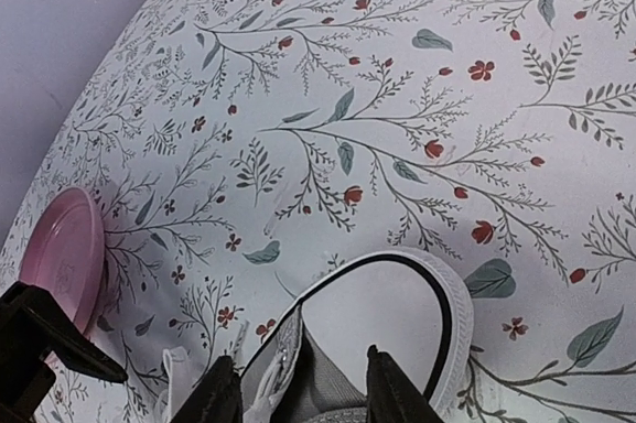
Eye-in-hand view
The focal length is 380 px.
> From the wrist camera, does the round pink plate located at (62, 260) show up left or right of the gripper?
left
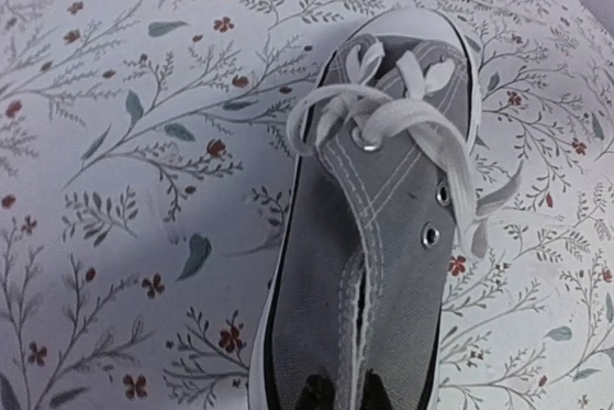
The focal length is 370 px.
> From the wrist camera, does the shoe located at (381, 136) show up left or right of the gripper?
right
